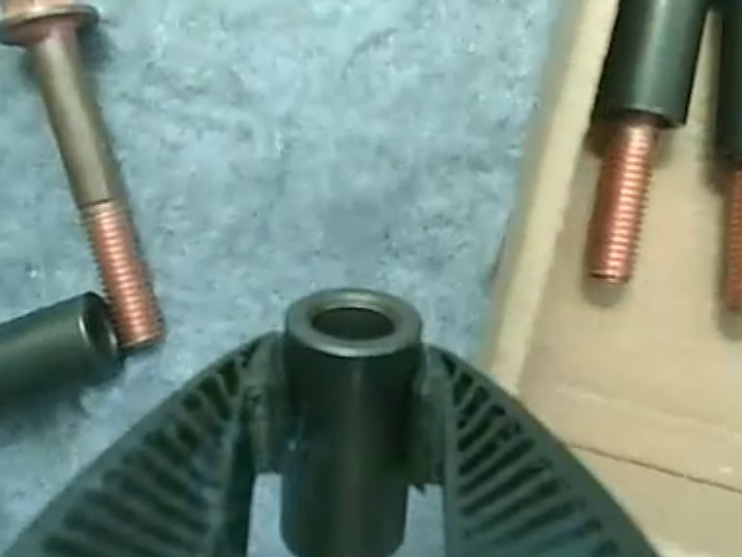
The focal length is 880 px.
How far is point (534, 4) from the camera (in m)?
0.182
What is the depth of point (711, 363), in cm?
17.4
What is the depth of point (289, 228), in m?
0.182
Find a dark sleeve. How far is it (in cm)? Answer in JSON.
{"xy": [343, 464], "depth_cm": 11.1}
